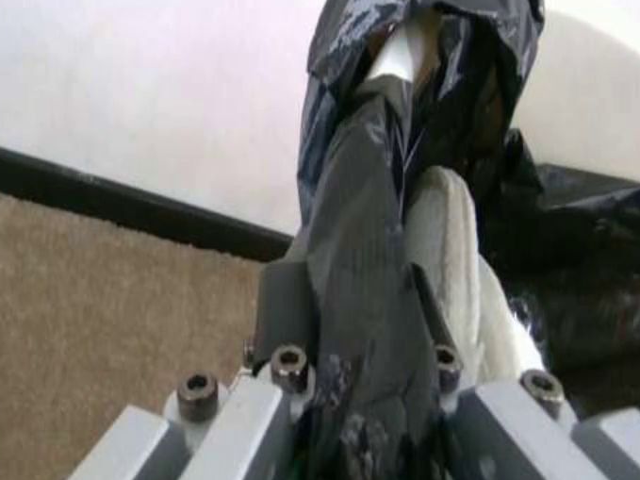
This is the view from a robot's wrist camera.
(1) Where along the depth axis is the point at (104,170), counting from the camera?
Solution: 50.8 cm
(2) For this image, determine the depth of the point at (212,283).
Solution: 60.0 cm
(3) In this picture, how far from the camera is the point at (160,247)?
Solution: 57.9 cm
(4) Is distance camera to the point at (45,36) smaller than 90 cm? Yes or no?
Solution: Yes
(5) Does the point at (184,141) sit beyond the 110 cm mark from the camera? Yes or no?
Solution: No
